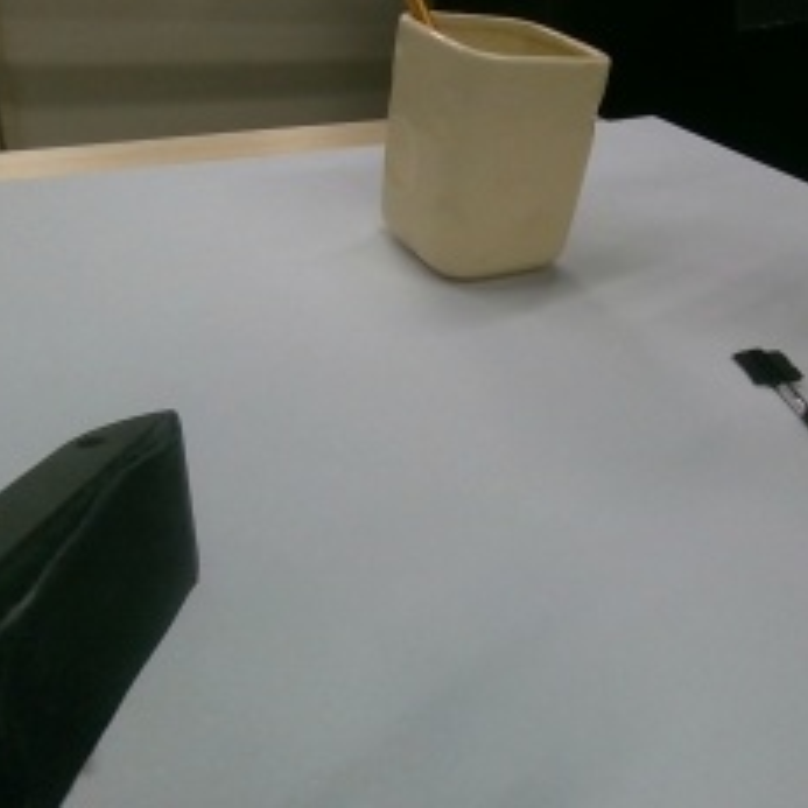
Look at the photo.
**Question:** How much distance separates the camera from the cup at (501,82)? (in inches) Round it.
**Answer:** 13 inches

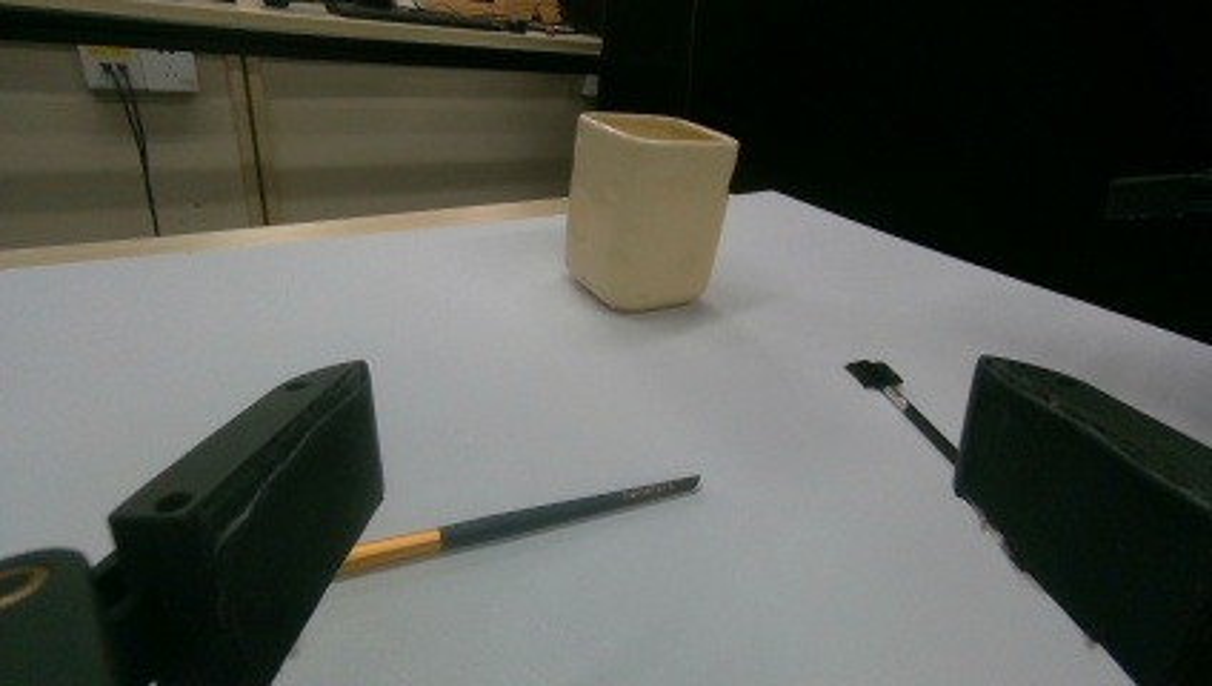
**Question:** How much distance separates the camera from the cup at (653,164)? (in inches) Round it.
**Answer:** 14 inches

